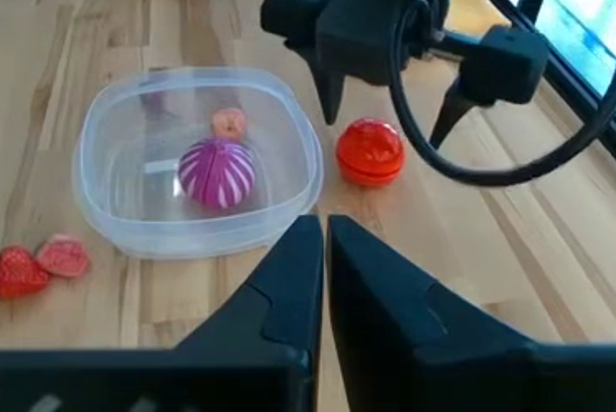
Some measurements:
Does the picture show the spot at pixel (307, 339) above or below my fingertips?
below
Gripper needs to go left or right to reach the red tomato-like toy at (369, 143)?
right
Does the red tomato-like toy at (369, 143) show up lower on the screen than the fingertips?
no
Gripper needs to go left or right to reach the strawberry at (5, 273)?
left
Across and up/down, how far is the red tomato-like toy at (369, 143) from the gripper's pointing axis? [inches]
2.4 inches to the right, then 3.6 inches down
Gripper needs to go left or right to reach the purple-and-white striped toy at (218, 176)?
left
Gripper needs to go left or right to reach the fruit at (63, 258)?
left
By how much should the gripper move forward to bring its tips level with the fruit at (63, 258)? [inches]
8.2 inches
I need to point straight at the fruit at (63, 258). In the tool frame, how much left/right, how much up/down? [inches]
6.0 inches to the left, then 5.4 inches down
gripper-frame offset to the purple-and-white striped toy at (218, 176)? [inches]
2.1 inches to the left, then 4.0 inches down, then 10.4 inches forward
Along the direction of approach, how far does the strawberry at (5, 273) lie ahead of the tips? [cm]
18.7 centimeters
